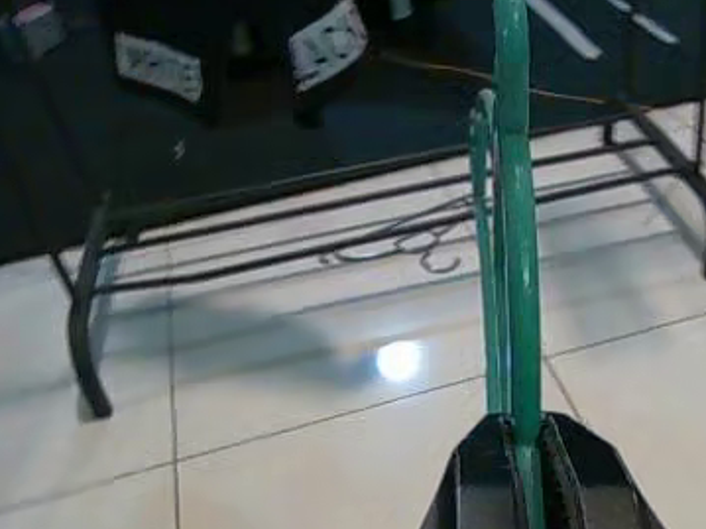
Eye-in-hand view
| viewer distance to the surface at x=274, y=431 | 1064 millimeters |
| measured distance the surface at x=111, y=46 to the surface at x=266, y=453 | 557 millimeters |
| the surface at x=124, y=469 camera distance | 1070 millimeters |
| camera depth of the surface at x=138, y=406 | 1166 millimeters |
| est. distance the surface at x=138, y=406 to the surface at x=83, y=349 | 108 millimeters |
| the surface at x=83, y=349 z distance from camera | 1163 millimeters |
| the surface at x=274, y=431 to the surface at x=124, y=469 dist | 199 millimeters |
